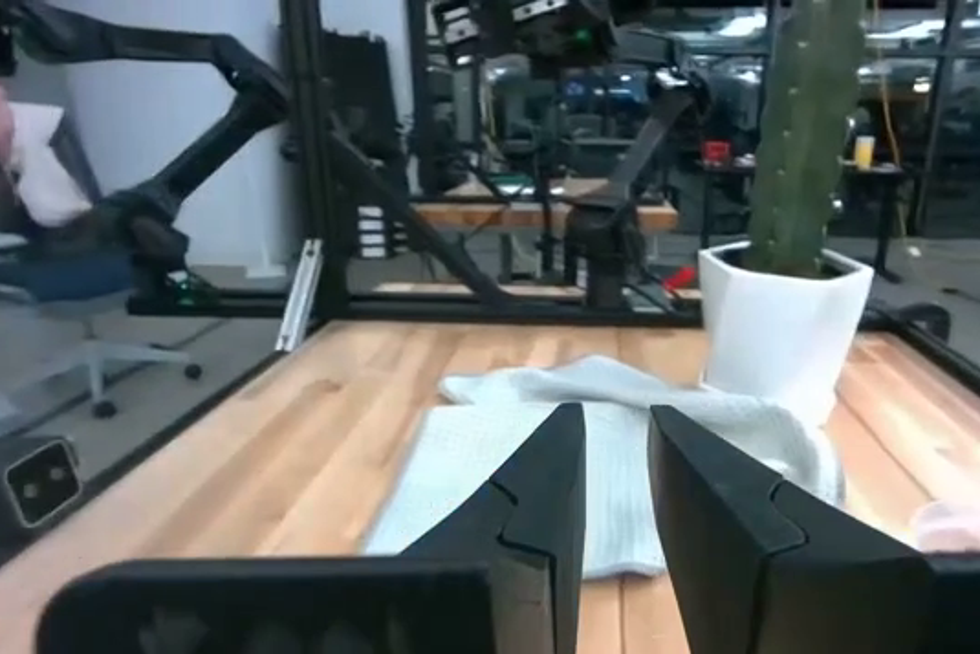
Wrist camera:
left shift needed to align gripper with the towel @ (x=473, y=431)? Answer: yep
What distance along the pointing axis separates the jaws from the towel @ (x=473, y=431) in inches? Answer: 12.6 inches
What up/down adjustment of the end effector, in its own frame, centers it on the towel @ (x=473, y=431) in inches? Answer: 7.5 inches down
